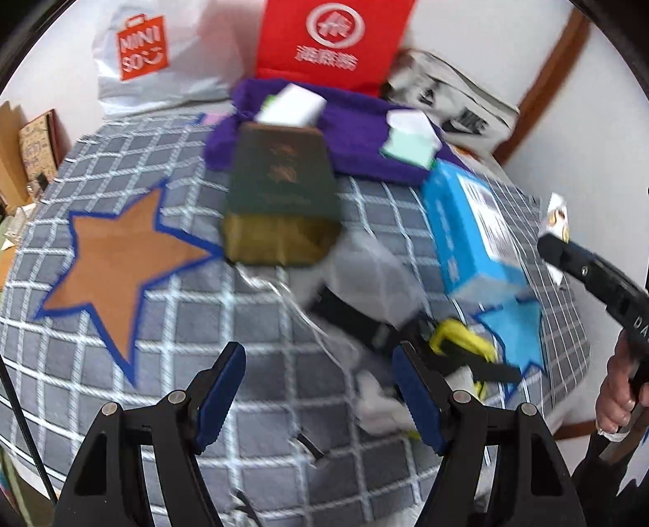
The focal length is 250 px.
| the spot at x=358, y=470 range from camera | 13.0 cm. |
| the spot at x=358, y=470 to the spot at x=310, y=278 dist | 15.3 cm. |
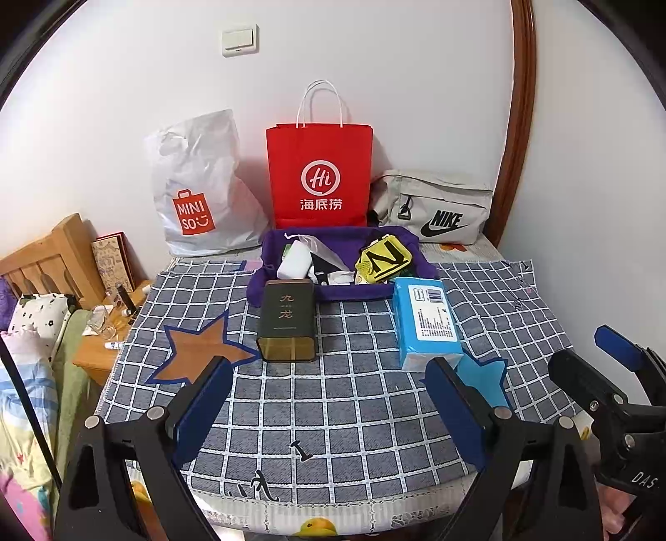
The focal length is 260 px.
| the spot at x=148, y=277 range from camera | 77.3 cm. |
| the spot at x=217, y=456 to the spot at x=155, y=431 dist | 26.7 cm. |
